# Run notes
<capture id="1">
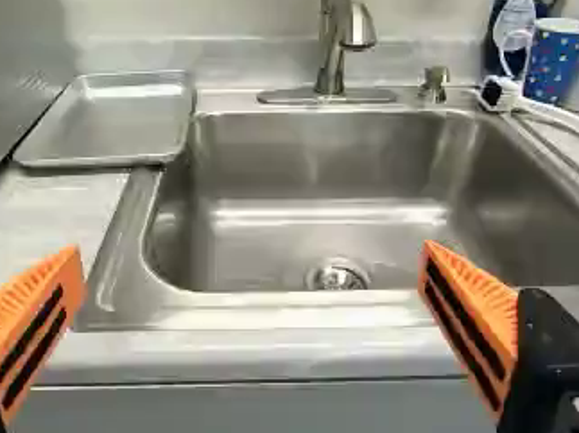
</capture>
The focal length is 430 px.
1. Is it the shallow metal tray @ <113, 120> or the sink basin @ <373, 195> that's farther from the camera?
sink basin
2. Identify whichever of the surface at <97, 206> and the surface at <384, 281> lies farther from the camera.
surface at <384, 281>
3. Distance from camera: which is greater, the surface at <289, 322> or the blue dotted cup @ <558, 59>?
blue dotted cup @ <558, 59>
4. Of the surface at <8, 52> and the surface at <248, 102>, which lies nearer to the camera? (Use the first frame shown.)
surface at <8, 52>
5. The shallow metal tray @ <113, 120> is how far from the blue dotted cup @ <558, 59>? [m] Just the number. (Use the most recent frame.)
0.731
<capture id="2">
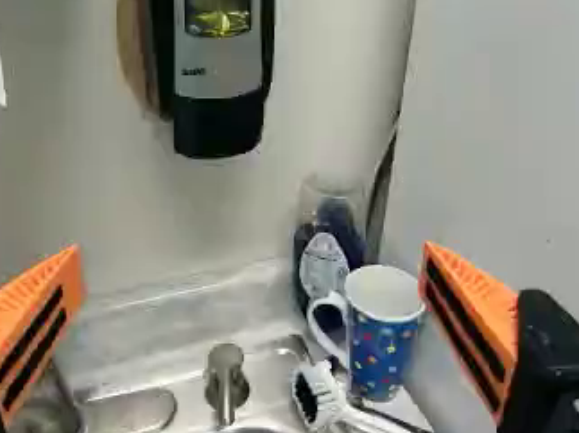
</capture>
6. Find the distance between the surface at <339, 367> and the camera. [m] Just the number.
0.562
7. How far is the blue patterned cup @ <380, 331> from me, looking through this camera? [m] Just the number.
0.487
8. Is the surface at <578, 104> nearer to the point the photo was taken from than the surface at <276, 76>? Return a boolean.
true
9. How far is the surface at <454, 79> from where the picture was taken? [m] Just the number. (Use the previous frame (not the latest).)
0.855
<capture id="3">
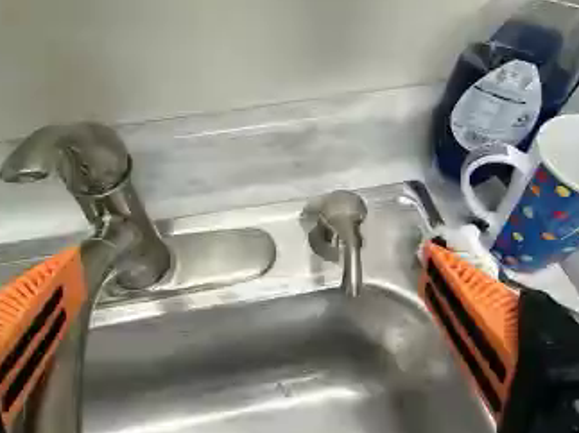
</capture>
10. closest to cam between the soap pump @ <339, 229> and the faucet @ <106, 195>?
faucet
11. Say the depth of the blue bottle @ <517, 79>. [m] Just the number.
0.349
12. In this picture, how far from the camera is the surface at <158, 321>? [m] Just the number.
0.409
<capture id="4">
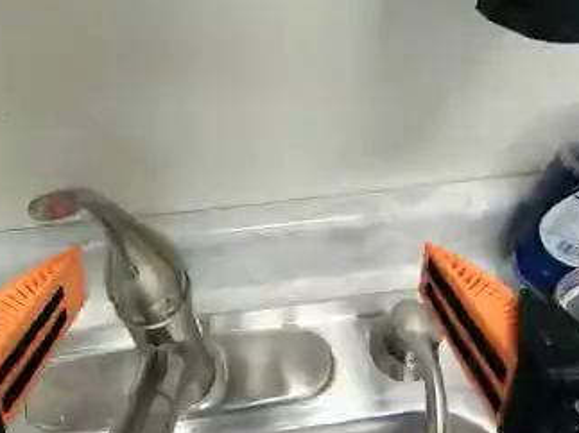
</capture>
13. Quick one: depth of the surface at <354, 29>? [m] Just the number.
0.258
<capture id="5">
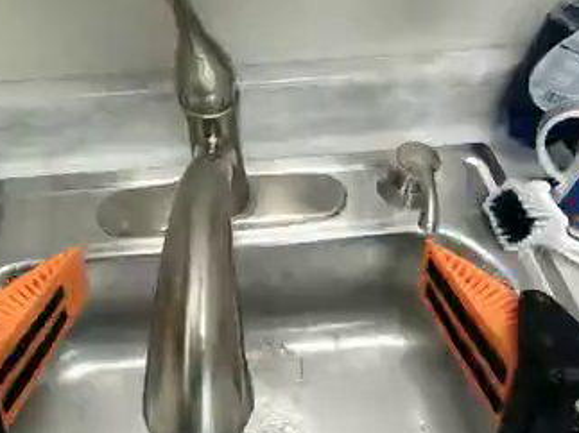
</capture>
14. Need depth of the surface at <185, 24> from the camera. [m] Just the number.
0.268
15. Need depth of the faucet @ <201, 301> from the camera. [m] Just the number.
0.200
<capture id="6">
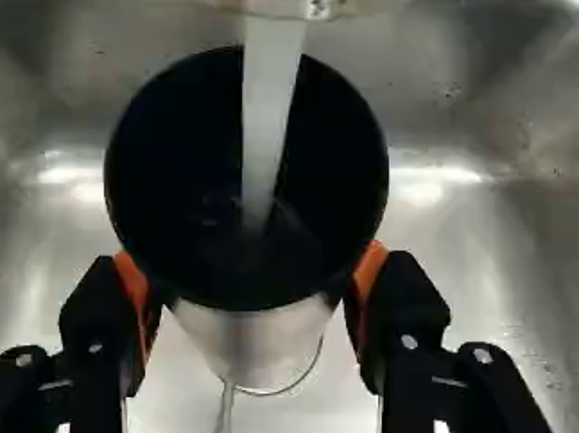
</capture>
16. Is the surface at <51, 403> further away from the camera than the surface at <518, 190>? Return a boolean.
false
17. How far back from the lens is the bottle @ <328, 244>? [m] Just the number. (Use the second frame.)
0.530
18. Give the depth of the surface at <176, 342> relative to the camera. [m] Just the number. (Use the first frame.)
0.383
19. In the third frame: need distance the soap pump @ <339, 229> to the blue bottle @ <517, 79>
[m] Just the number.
0.190
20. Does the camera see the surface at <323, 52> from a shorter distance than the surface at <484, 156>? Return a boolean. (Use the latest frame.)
true
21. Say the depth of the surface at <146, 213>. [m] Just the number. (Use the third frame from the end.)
0.367
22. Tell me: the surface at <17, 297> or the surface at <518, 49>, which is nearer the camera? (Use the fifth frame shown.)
surface at <17, 297>
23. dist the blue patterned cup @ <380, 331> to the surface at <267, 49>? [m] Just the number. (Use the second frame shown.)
0.317
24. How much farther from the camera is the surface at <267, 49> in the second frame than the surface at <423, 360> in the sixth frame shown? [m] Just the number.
0.239
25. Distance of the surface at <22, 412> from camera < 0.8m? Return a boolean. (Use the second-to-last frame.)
true
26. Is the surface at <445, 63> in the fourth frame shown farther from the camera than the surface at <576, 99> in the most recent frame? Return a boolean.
false
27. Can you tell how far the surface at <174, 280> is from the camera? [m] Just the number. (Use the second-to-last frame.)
0.202
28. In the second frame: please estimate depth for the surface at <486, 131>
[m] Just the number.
0.398
